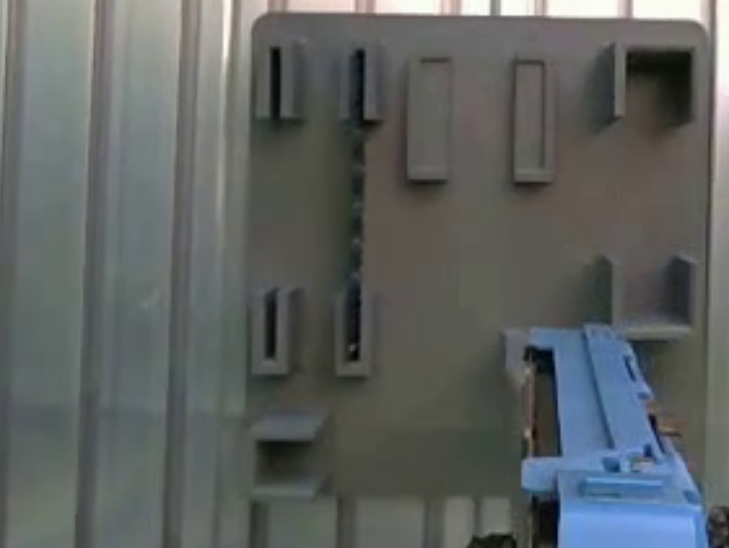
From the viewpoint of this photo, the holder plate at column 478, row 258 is 46.3 cm away.
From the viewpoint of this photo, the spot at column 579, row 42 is 44.8 cm away.
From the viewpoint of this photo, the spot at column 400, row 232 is 46.6 cm away.
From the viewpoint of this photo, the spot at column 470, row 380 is 47.1 cm away.
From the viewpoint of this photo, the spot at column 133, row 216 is 48.9 cm away.
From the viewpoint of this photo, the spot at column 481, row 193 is 45.8 cm away.
